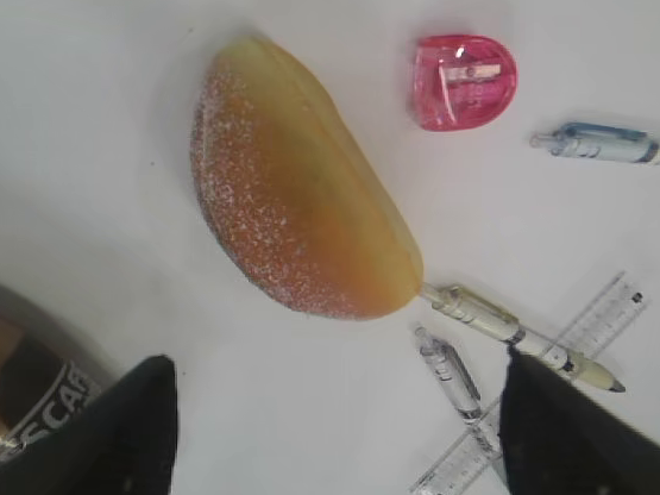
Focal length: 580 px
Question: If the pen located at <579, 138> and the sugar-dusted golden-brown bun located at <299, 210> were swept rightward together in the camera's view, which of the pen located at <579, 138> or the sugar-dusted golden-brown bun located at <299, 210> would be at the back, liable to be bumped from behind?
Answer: The sugar-dusted golden-brown bun

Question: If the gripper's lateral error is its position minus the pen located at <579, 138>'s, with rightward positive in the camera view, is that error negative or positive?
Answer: Negative

